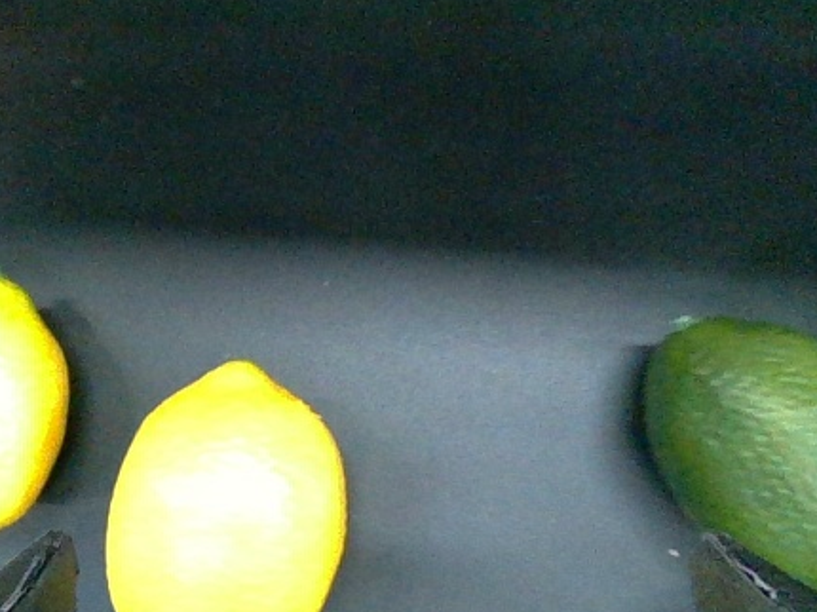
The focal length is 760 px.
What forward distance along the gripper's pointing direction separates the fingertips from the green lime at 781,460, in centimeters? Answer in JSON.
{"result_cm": 7.7}
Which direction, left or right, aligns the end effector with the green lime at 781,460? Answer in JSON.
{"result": "right"}
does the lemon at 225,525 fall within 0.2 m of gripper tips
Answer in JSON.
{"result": true}
